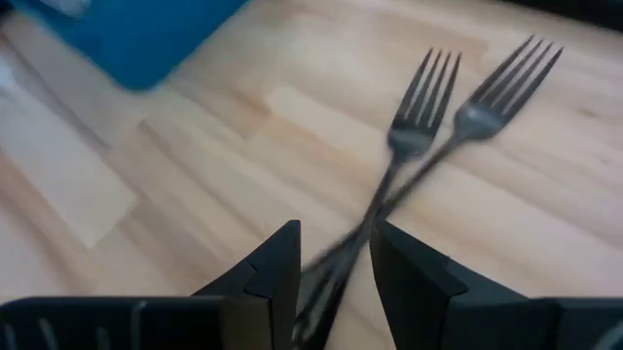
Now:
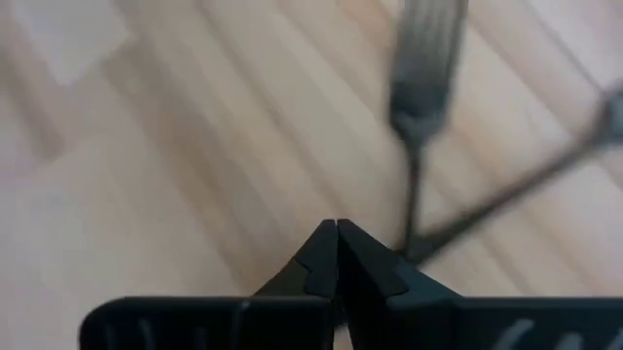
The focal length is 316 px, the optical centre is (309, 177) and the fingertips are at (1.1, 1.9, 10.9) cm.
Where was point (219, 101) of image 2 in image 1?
[206, 226]
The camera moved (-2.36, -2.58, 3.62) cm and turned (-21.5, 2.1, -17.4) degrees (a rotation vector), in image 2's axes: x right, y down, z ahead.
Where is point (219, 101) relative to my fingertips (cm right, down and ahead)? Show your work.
Same point in image 1: (206, 226)
Lens distortion: small
Corrected for the turn = (206, 226) rotated by (21.5, -2.1, 17.4) degrees = (198, 71)
Parallax in y = 71 - 101 = -30 px
Pixels from centre = 71 - 177 = -106 px
Depth = (focal length * move down - pixels from centre * move ahead) / parallax = (316 * (-2.58) - (-106) * 3.62) / (-30) = (-815.28 - (-383.72)) / (-30) = -431.56 / (-30) = 14.4 cm
Right of the camera = (x - centre x) * depth / focal length = (219 - 309) * 14.4 / 316 = -4.1 cm
Down from the camera = (y - centre y) * depth / focal length = (101 - 177) * 14.4 / 316 = -3.5 cm
Offset = (right, down, depth) - fingertips = (-4.1, -3.5, 14.4) - (1.1, 1.9, 10.9) = (-5.2, -5.4, 3.5) cm
Is that point where the fingertips would close? no
